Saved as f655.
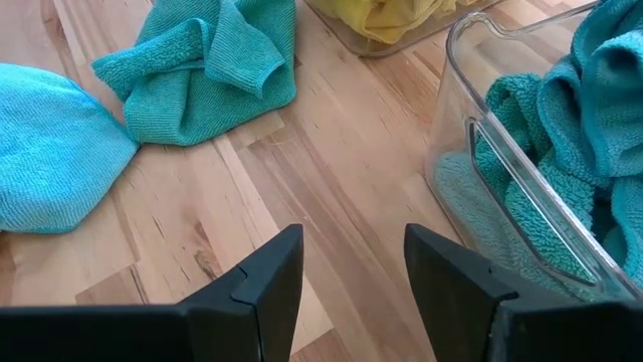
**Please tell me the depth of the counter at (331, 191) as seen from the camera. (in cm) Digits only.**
23.2

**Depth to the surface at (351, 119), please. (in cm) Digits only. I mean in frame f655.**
26.0

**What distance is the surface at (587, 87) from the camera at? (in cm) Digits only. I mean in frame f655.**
15.4

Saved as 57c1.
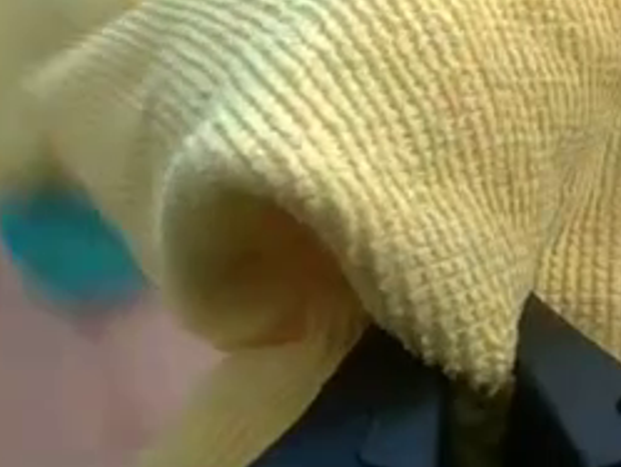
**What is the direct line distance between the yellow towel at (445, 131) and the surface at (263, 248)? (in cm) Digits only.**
2.6

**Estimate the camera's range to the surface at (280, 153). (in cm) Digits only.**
8.1

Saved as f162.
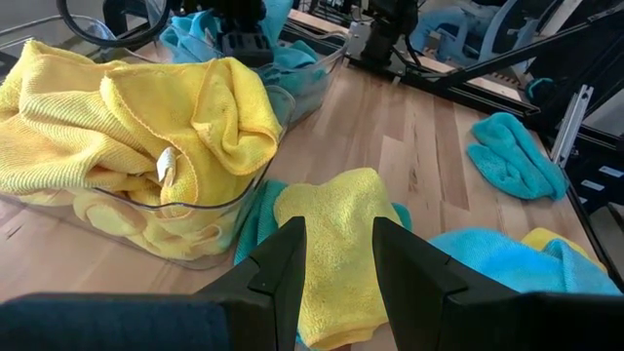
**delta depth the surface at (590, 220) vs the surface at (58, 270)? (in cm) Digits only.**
21.5

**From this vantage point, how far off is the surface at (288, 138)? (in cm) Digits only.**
43.8

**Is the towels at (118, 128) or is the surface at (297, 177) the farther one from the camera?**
surface at (297, 177)

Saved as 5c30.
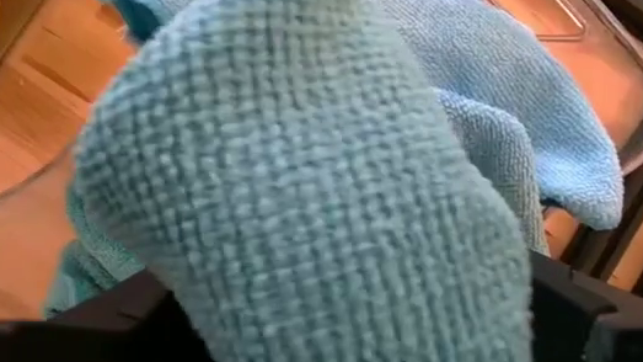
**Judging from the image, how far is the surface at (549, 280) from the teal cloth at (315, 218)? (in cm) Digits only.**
4.6

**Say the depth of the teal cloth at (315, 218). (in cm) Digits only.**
5.6

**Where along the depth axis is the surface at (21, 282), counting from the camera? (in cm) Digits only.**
23.5

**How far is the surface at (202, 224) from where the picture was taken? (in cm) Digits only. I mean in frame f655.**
22.4

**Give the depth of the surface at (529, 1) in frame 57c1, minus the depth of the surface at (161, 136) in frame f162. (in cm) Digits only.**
-10.5

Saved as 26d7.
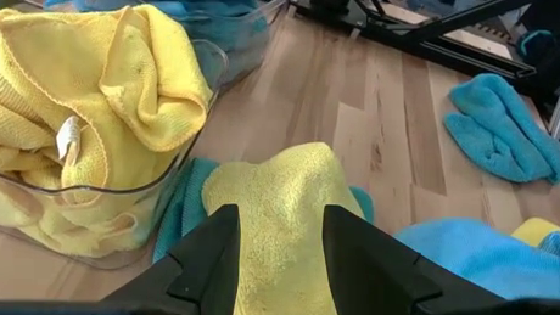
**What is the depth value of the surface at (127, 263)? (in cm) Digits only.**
28.0

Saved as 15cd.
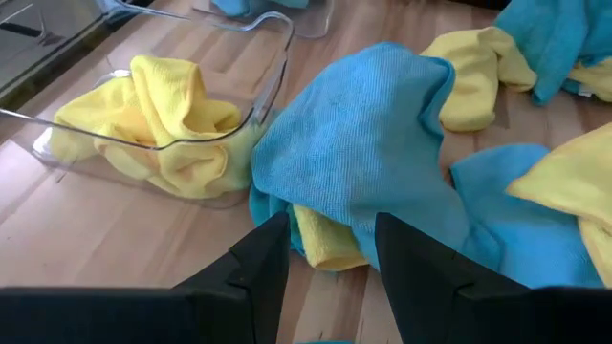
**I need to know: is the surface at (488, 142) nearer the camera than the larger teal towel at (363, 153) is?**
no

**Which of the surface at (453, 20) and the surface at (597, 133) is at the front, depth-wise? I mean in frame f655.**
surface at (597, 133)

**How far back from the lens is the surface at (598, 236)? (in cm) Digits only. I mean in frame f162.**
44.8

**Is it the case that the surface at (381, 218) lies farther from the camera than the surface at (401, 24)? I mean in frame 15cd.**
no

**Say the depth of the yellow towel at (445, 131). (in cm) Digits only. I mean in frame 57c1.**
8.6

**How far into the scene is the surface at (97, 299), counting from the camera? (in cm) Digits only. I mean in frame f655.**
20.4

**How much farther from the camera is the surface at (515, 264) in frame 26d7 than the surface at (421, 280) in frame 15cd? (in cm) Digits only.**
26.7

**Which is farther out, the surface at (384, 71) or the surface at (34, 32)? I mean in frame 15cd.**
surface at (34, 32)

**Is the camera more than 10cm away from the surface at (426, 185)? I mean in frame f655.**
yes

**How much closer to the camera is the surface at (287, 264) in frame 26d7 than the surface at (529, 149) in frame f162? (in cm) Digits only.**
22.9

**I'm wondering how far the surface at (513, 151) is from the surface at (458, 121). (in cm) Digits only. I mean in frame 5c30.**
2.0

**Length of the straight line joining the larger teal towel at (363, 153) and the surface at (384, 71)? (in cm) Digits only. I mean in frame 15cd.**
7.1

